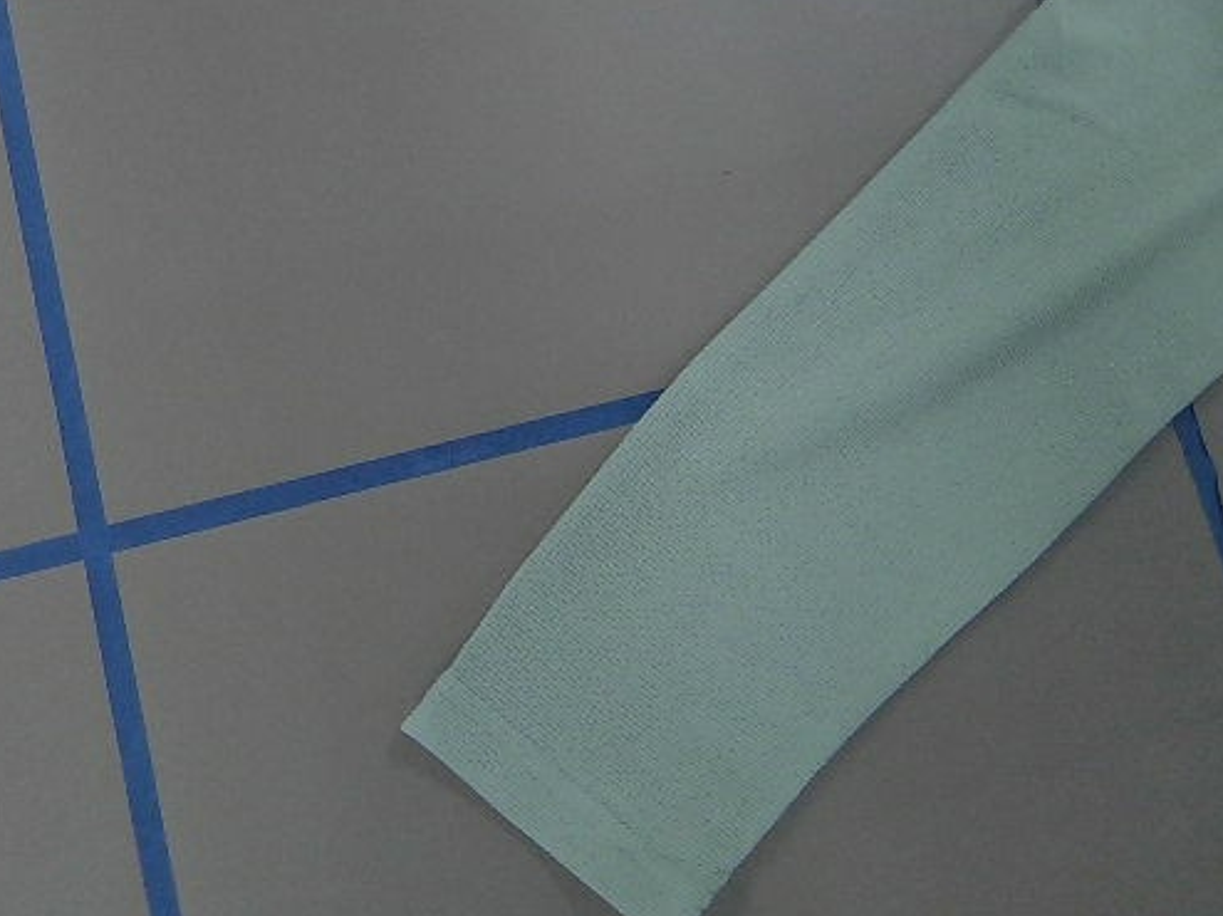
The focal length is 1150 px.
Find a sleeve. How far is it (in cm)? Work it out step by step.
Location: (880, 444)
Opposite edges: (825, 229), (1103, 486)
Span in the image = √((1103 - 825)² + (486 - 229)²) = 379 px
Real span ≈ 13.9 cm
Distance = focal length × real span / span in the image = 1150 × 13.9 / 379 = 42.2 cm
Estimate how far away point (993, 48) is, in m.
0.455
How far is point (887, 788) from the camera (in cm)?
40.6
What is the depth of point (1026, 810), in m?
0.405
